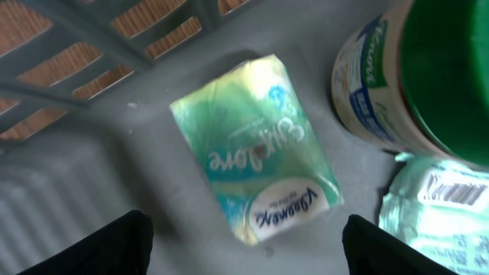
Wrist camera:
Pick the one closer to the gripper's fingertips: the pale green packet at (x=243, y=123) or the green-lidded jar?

The pale green packet.

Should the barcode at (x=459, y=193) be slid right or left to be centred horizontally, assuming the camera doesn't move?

Left.

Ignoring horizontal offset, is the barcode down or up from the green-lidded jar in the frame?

Down.

